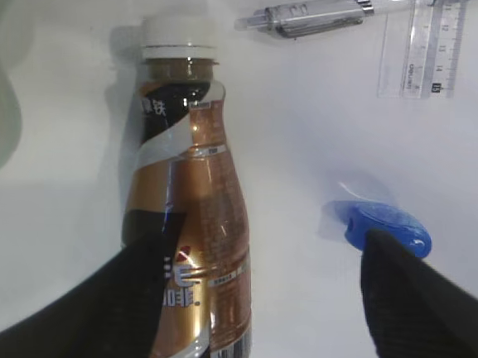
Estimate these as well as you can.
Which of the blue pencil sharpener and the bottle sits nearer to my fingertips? The bottle
